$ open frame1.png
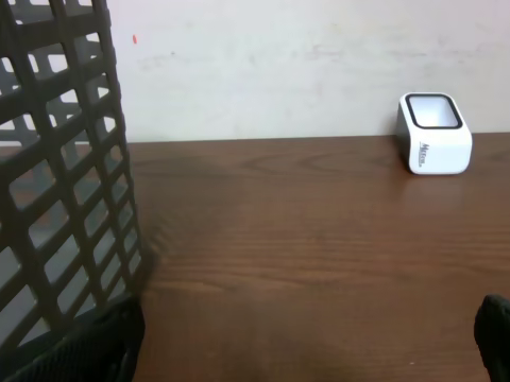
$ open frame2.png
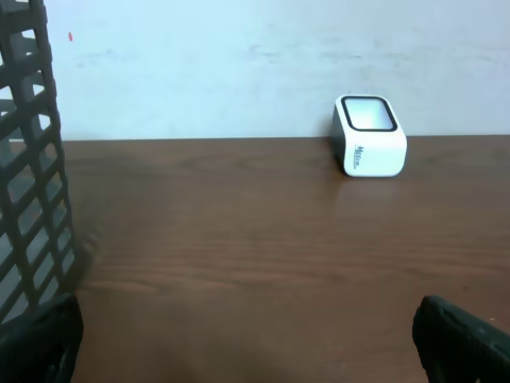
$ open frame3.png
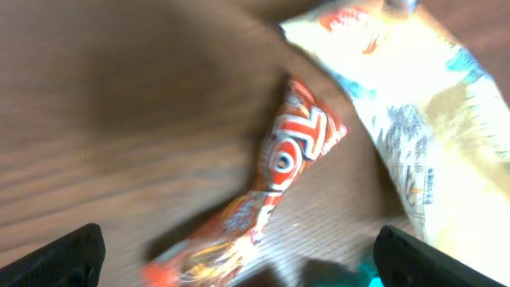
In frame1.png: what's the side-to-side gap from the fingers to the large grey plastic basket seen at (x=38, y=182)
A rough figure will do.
About 0.13 metres to the left, I think.

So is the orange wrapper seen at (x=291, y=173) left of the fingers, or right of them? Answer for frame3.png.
Confirmed: right.

